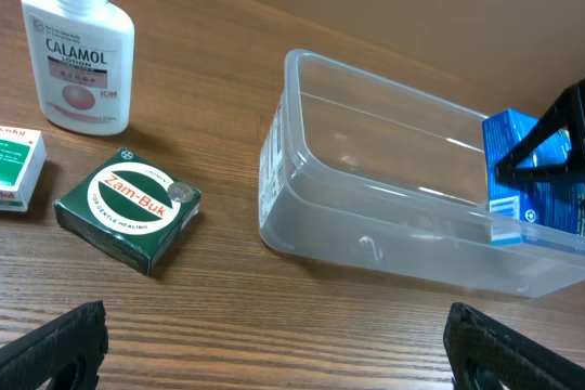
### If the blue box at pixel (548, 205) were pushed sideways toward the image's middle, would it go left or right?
Left

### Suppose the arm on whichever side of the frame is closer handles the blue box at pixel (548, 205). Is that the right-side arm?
Yes

